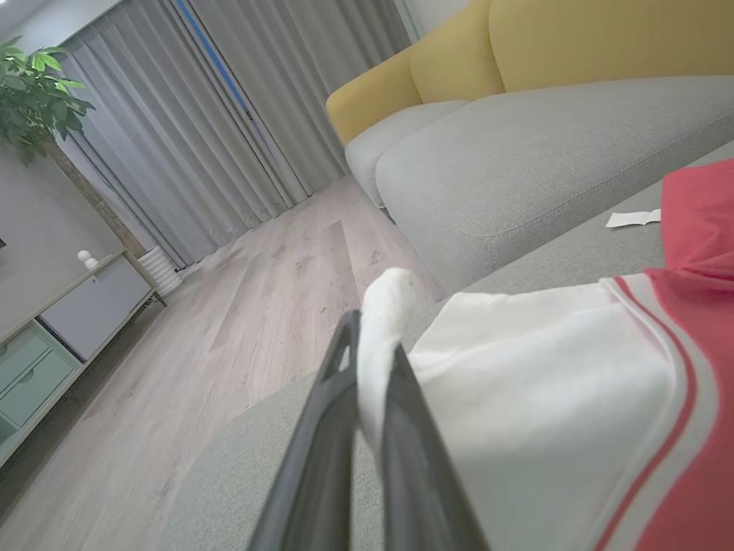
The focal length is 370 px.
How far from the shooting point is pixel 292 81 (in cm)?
322.2

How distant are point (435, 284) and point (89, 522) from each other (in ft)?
4.00

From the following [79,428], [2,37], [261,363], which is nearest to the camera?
[261,363]

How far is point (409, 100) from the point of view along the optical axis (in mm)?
2518

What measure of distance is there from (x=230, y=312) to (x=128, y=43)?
2.62 m

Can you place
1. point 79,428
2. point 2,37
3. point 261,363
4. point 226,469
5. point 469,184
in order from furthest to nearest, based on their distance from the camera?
point 2,37 > point 79,428 > point 261,363 > point 469,184 > point 226,469

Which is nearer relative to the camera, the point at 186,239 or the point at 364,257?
the point at 364,257

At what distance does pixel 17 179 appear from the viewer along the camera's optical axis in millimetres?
2386

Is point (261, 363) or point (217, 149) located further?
point (217, 149)

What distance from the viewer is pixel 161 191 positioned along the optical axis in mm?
3399

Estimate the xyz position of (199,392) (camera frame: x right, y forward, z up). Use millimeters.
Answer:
(-602, 1318, -423)

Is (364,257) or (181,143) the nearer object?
(364,257)

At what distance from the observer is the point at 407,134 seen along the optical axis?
153.5cm

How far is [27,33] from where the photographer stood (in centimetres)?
281.6

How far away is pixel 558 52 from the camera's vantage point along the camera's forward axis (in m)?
1.07

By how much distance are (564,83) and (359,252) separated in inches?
37.99

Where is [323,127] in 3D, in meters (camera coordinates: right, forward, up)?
(-0.392, 3.387, 1.322)

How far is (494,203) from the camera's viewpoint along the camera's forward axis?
59.7cm

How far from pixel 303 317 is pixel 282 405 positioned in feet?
3.45

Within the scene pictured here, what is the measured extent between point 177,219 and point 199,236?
0.814ft

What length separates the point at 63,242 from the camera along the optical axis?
248.9 centimetres

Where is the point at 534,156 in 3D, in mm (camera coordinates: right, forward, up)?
(284, 639, 201)

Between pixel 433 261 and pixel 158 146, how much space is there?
130.64 inches
